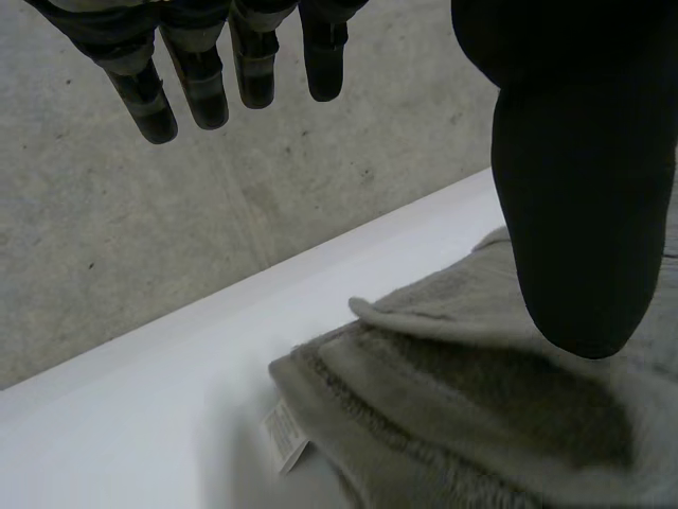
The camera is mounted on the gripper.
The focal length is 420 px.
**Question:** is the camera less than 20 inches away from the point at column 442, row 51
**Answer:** no

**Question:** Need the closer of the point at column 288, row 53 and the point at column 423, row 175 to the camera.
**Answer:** the point at column 288, row 53

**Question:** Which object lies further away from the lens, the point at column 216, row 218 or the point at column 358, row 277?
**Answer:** the point at column 216, row 218

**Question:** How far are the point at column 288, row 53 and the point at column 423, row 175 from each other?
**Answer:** about 11.7 inches

